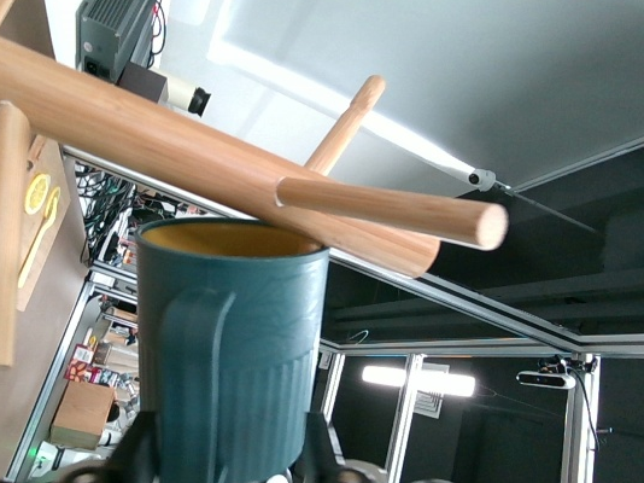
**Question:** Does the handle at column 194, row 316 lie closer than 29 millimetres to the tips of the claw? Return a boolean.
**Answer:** false

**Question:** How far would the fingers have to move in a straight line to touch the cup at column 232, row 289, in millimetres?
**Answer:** About 60 millimetres from the cup at column 232, row 289.

